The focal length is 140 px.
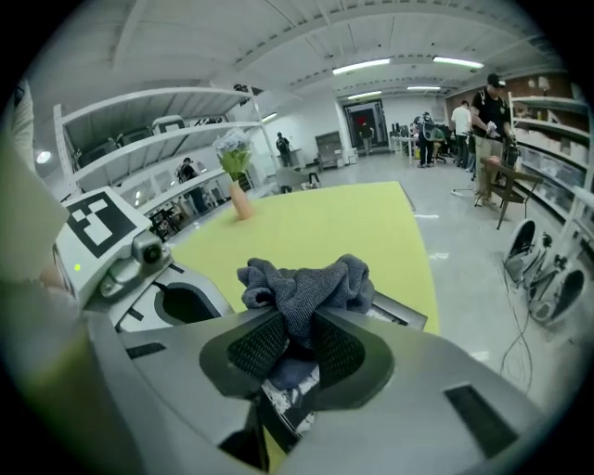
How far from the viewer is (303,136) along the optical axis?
4283 mm

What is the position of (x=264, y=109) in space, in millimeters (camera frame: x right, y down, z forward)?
(-1190, -4373, 3730)

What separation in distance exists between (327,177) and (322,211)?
386.3cm

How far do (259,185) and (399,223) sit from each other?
2.240 m

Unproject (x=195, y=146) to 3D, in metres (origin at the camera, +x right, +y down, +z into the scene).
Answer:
(-1.166, -1.025, 1.203)

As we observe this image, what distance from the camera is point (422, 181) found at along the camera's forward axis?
6.670 ft

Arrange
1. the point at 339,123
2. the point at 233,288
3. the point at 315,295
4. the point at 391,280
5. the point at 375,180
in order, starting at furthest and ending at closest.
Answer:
1. the point at 339,123
2. the point at 375,180
3. the point at 233,288
4. the point at 391,280
5. the point at 315,295

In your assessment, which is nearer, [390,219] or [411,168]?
[390,219]

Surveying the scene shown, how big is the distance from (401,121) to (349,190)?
6.586 m

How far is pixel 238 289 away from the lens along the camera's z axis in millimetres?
214

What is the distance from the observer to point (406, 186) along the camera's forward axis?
6.651 feet

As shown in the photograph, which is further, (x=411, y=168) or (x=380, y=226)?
(x=411, y=168)

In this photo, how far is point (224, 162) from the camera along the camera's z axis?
377 millimetres

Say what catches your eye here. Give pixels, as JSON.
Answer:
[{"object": "cloth", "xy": [307, 283]}]

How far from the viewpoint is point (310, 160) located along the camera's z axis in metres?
4.707

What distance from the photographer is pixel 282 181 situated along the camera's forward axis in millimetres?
1659

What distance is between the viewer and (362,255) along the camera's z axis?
196 millimetres

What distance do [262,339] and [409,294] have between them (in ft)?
0.506
